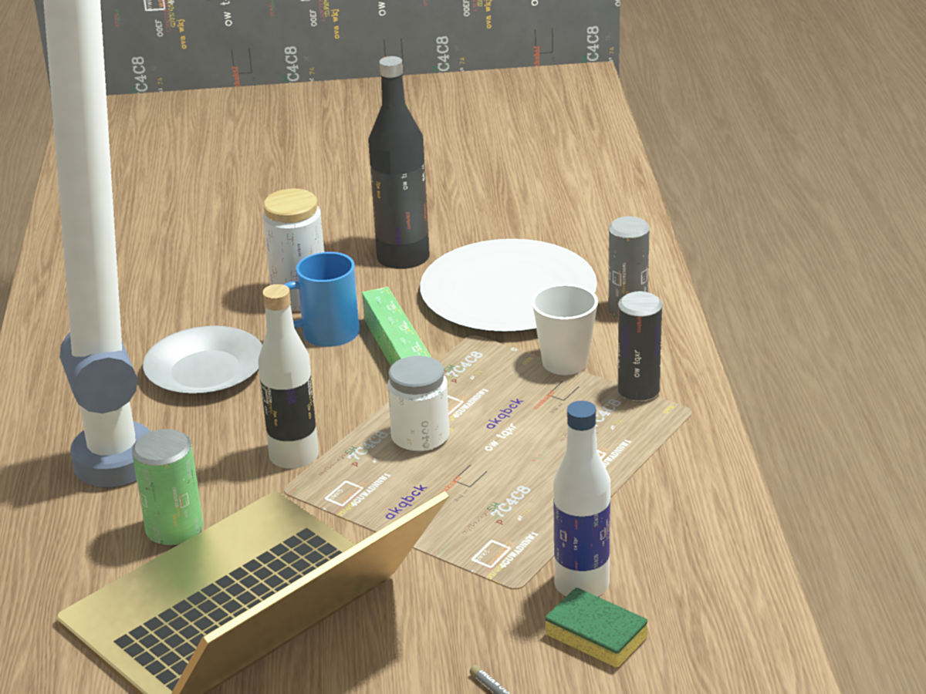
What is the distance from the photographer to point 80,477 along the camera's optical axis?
215.9cm

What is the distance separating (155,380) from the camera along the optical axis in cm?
230.6

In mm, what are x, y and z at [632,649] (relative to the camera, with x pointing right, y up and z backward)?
(175, -314, -1878)

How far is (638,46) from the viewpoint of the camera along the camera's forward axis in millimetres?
4756

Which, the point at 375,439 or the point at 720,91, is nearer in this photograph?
the point at 375,439

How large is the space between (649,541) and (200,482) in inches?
21.21

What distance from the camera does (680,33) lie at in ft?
15.801

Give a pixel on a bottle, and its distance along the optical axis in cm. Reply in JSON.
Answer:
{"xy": [286, 385], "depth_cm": 210.6}

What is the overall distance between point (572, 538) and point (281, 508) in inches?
14.60

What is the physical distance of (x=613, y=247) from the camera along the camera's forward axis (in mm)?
2366

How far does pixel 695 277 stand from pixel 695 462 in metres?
1.655

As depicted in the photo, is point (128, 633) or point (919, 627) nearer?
point (128, 633)

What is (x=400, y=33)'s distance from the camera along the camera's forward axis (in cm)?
305.3

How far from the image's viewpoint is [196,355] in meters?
2.379

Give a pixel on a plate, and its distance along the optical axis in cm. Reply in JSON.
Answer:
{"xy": [203, 359], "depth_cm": 237.0}

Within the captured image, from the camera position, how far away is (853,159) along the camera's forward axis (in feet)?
13.727

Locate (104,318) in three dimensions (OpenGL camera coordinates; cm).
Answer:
(-40.6, 3.3, -205.1)

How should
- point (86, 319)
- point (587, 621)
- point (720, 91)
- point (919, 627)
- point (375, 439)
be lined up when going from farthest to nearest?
point (720, 91), point (919, 627), point (375, 439), point (86, 319), point (587, 621)

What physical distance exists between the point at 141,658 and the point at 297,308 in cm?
69.5
